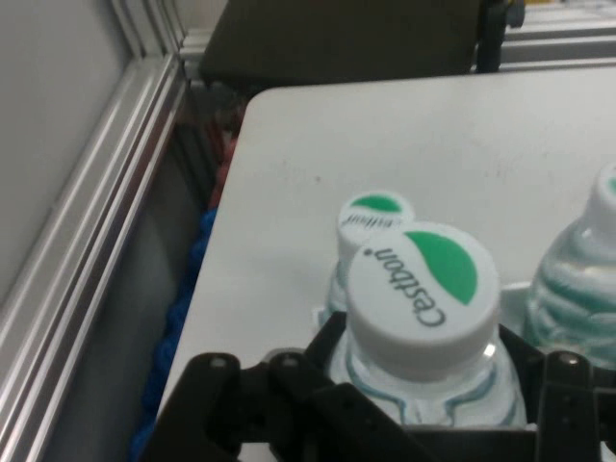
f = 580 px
Operator: Estimate the camera's range to the spot at pixel [119, 106]. Answer in centimetres.
Robot: 72.3 centimeters
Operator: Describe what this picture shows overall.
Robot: Clear plastic bottles with white caps marked with a green leaf shape stand at a white tabletop, seen from above. Black gripper parts are at the bottom of the view, around the nearest bottle. Metal framing runs along the left side, and a dark object sits at the far edge of the table.
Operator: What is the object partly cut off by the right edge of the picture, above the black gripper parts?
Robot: A clear plastic bottle
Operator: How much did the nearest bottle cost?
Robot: The photo doesn't show that.
Operator: Seen from the camera, which is farther off, the spot at pixel [530, 140] or the cap near [423, 287]?
Robot: the spot at pixel [530, 140]
